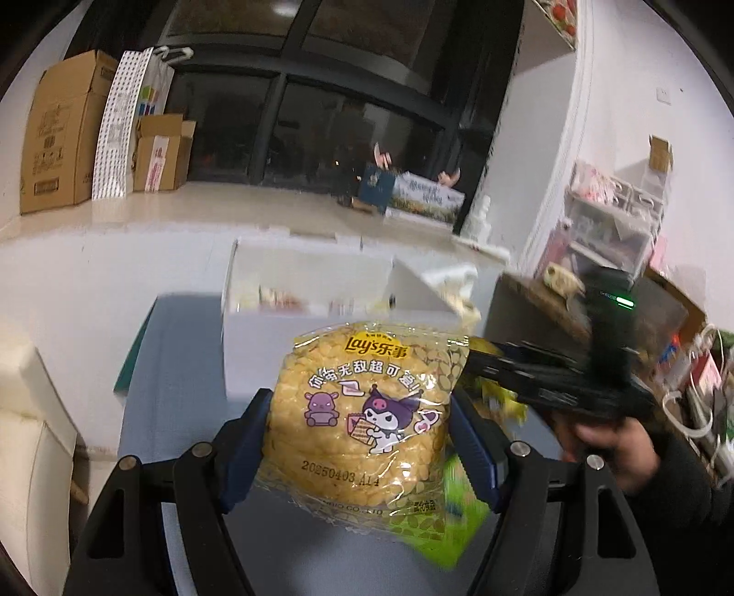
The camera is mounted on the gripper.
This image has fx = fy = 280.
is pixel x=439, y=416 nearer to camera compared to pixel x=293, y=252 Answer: yes
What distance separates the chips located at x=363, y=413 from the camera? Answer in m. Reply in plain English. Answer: Seen from the camera, the chips located at x=363, y=413 lies at a depth of 0.099 meters.
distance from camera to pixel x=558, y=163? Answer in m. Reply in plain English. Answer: Pixel x=558, y=163 sits 0.603 meters from the camera.
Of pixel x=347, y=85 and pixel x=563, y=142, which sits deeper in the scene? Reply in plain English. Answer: Measured from the camera, the farther of pixel x=347, y=85 and pixel x=563, y=142 is pixel x=347, y=85.
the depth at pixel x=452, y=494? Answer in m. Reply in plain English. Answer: The z-distance from the camera to pixel x=452, y=494 is 0.234 meters.
